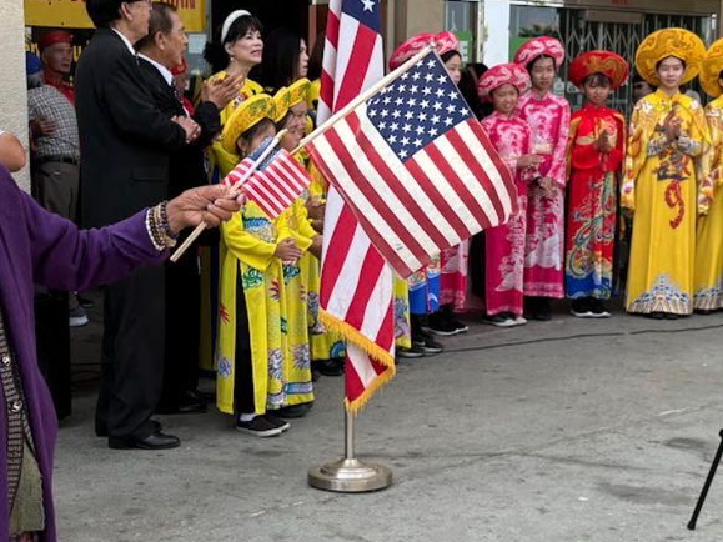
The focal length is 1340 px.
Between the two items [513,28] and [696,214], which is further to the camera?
[513,28]

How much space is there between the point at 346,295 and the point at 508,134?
13.5 ft

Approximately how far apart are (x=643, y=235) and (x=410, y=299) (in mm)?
2452

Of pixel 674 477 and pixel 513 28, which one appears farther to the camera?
pixel 513 28

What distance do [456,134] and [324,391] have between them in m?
2.72

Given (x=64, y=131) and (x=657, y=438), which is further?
(x=64, y=131)

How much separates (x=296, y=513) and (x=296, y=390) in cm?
143

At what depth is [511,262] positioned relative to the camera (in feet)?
31.2

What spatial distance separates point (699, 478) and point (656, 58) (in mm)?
4995

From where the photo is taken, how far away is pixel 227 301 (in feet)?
20.0

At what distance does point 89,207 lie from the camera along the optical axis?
6.12 metres

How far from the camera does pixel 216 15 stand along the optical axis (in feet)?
38.6

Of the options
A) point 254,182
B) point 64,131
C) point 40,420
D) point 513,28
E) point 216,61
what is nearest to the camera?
point 40,420

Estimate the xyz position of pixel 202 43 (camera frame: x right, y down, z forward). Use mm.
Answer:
(-1369, -1958, 11529)

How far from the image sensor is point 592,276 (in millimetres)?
9972

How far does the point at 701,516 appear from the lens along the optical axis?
505 cm

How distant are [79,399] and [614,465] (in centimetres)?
284

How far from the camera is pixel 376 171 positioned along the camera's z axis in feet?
15.8

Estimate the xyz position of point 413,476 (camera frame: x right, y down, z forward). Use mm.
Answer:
(211, 843, 5521)

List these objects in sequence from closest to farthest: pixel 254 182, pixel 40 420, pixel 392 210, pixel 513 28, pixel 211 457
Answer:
pixel 40 420
pixel 254 182
pixel 392 210
pixel 211 457
pixel 513 28

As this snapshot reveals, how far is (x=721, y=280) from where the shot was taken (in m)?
10.3

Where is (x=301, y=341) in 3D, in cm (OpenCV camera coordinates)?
(-29, 33, 633)

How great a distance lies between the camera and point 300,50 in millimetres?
6654
